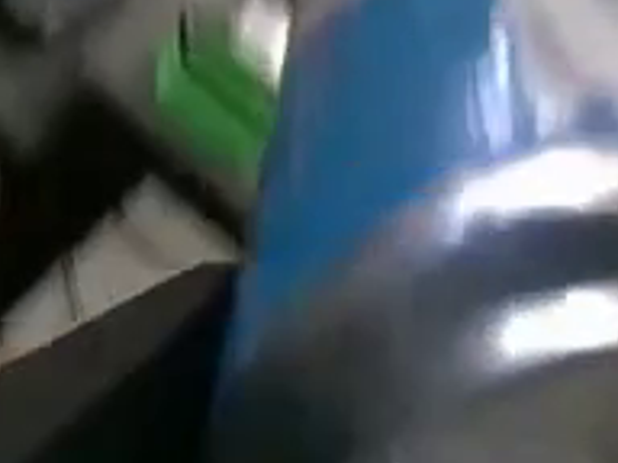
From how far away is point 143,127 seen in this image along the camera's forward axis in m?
0.836

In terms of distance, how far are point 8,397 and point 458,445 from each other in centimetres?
3.2

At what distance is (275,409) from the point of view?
0.259 ft

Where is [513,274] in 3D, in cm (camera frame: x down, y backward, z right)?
(0.3, -7.3, 1.4)

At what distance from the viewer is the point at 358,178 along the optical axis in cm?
8.5

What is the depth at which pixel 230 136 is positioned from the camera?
0.879m

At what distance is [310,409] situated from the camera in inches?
3.05

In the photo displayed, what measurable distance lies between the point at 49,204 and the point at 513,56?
81.6cm

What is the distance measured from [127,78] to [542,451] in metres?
0.807

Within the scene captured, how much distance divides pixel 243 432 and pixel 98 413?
10 mm

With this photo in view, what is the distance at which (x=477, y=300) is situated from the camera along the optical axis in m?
0.073

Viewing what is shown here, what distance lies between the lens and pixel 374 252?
76 millimetres

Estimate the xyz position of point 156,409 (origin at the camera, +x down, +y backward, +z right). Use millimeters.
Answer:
(14, -90, -12)

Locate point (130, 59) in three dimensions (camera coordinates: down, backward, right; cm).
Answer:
(-14.2, -88.0, -14.2)

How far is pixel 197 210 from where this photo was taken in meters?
0.859

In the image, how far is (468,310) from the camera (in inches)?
2.89
